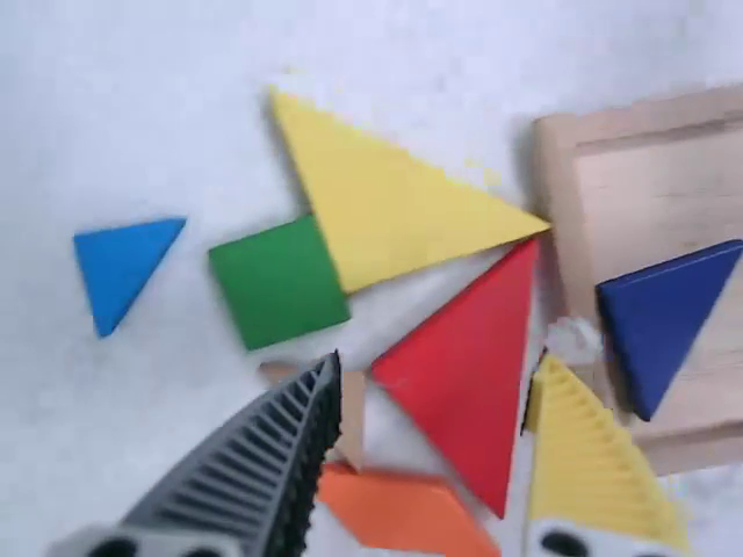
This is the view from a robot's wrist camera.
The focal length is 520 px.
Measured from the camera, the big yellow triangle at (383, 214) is 0.166 meters away.
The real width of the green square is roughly 0.036 meters.
